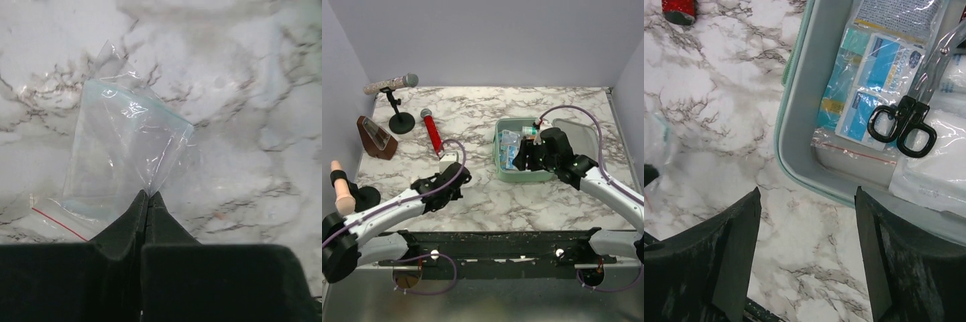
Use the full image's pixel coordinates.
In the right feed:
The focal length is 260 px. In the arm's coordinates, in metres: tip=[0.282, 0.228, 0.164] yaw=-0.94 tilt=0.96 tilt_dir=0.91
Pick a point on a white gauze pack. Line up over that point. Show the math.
White gauze pack: at (964, 167)
Spot straight below the gripper: (842, 189)
Gap right in the picture ≈ 0.096 m
Gap up in the picture ≈ 0.016 m
Picture right, in the arm's axes = (cos(yaw), sin(yaw)) = (cos(-0.94), sin(-0.94)) = (0.590, -0.808)
Picture up, in the arm's axes = (-sin(yaw), cos(yaw)) = (0.808, 0.590)
Move = gap right × picture right + gap up × picture up = 0.096 × (0.590, -0.808) + 0.016 × (0.808, 0.590) = (0.070, -0.068) m
New position = tip + move = (0.282, 0.228) + (0.070, -0.068) = (0.352, 0.160) m
Distance to move = √(0.070² + (-0.068)²) = 0.098 m
Lined up already (within 0.02 m)? 0.098 ≥ 0.02, so no
